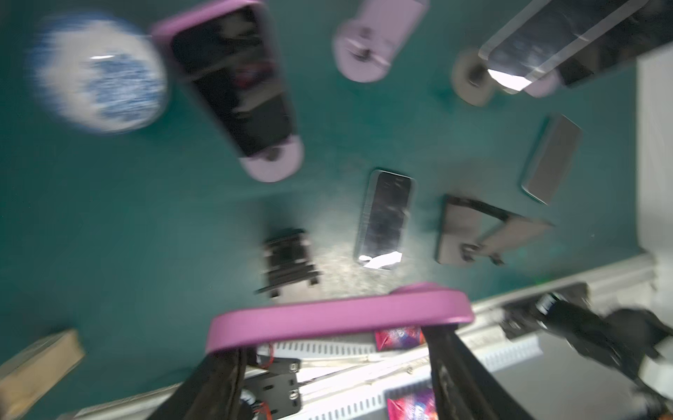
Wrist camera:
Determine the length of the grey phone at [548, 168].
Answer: About 15.1 cm
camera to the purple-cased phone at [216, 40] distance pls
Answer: About 15.8 cm
